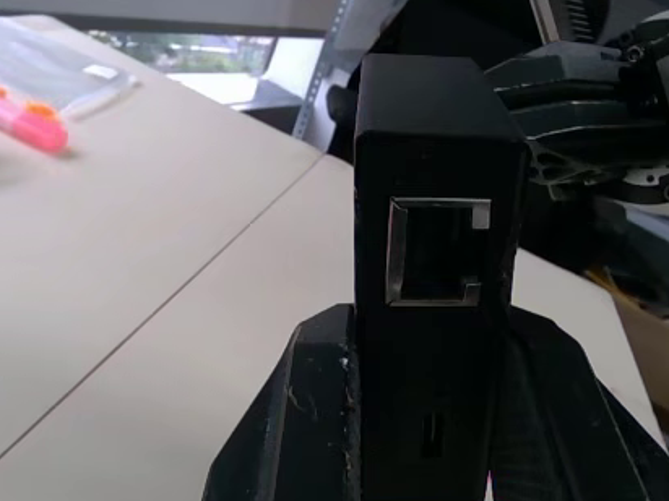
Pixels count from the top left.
Where in the image can you see any box?
=> (427, 292)
